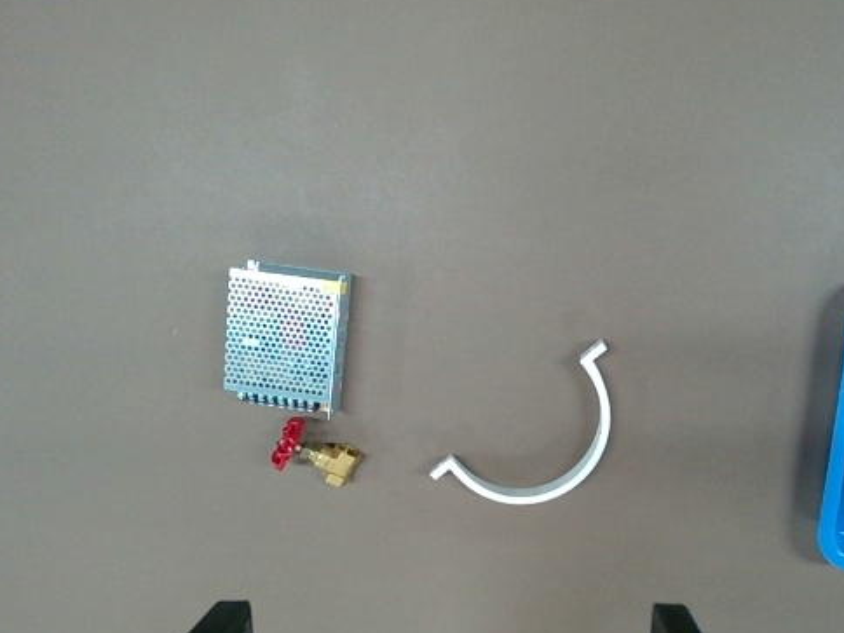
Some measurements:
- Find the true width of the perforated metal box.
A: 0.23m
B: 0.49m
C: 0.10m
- C
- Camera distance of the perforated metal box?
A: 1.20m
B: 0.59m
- B
